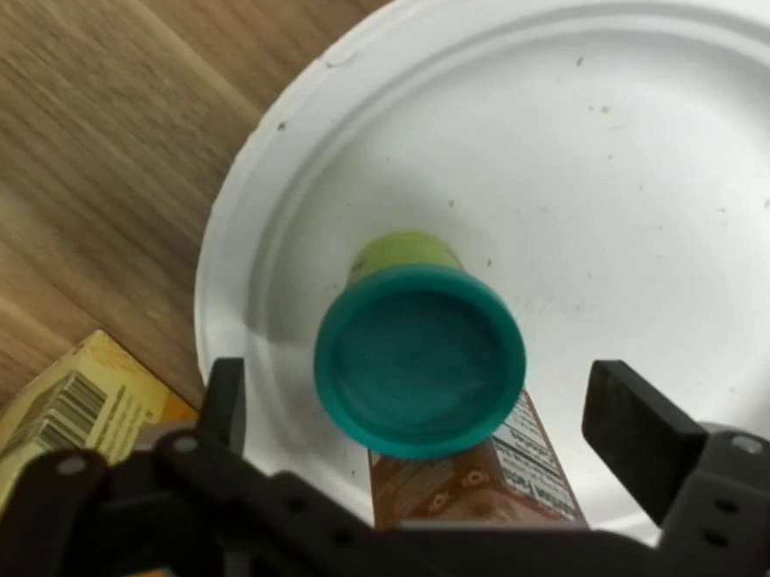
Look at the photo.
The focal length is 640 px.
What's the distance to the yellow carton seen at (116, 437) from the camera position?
19.4 cm
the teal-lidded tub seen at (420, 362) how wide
4.8 cm
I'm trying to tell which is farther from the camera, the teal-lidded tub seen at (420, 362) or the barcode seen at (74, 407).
the barcode
